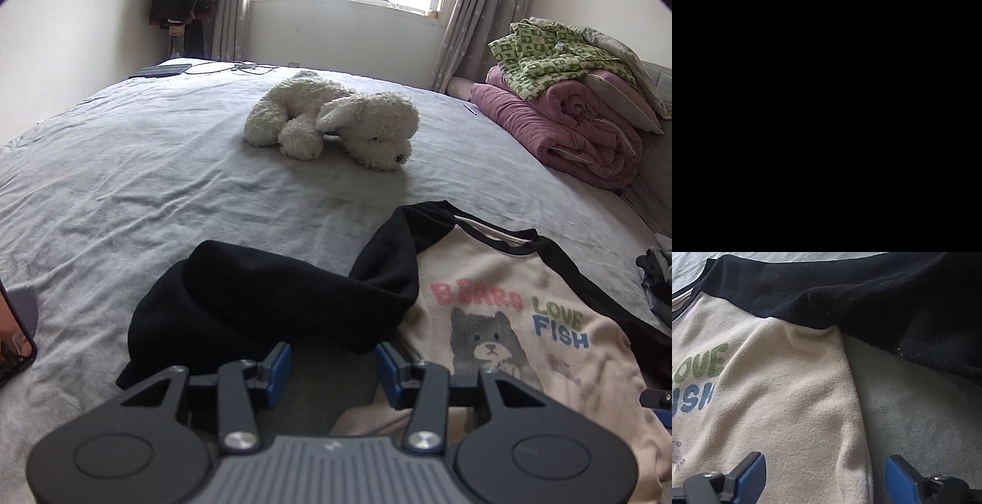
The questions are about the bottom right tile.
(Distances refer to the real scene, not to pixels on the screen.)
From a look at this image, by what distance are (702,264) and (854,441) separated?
0.333 metres

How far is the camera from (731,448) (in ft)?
0.666

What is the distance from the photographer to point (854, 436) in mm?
171

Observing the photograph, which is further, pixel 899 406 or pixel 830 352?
pixel 830 352

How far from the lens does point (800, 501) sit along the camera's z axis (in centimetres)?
16.7

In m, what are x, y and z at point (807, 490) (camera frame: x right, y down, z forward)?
(-0.010, 0.059, 0.168)

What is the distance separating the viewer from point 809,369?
0.206m

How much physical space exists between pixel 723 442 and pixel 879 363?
111 mm

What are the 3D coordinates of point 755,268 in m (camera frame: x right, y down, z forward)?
(-0.066, -0.101, 0.294)

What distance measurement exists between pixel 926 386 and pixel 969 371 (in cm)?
4.8

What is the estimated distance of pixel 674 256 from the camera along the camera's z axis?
1.475 feet

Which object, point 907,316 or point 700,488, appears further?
point 907,316

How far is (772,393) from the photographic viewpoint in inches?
8.31

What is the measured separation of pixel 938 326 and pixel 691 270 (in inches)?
13.79

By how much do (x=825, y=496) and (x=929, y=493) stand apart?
84 mm

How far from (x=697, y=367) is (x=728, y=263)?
11.9 cm

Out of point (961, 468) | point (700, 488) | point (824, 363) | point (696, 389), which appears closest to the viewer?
point (700, 488)

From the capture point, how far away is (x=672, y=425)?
24.5 cm

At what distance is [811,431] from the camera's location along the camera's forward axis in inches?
7.26

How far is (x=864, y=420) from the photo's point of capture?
0.181 metres

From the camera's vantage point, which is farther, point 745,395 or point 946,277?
point 745,395

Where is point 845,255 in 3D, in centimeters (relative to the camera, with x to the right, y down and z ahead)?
(1.6, -10.5, 27.5)

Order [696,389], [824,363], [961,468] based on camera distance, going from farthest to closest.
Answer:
[696,389], [824,363], [961,468]
